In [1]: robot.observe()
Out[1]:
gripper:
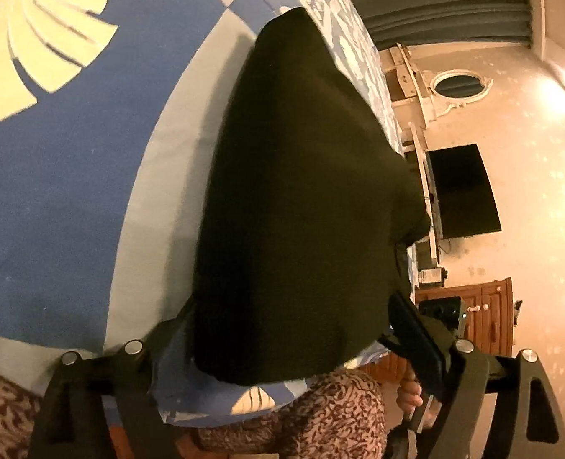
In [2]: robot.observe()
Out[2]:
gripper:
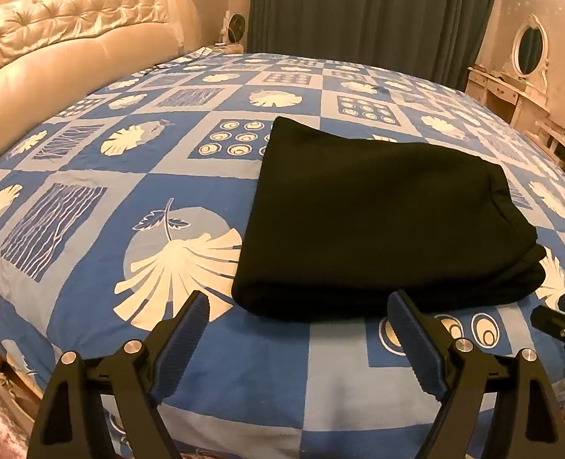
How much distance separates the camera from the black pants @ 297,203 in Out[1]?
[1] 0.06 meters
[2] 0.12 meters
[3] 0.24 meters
2
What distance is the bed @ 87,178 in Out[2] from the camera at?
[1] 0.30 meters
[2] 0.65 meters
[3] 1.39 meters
1
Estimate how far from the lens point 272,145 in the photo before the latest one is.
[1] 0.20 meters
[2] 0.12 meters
2
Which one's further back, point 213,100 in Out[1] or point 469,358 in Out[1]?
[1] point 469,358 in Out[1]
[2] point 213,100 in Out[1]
2
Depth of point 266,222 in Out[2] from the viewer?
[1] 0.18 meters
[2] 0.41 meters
1
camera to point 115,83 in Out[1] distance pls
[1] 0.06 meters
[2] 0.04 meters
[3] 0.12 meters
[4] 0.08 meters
4
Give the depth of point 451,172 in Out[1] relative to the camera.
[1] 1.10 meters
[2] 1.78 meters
2
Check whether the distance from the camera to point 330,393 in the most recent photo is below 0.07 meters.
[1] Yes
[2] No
2
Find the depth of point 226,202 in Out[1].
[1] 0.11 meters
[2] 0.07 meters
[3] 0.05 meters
1
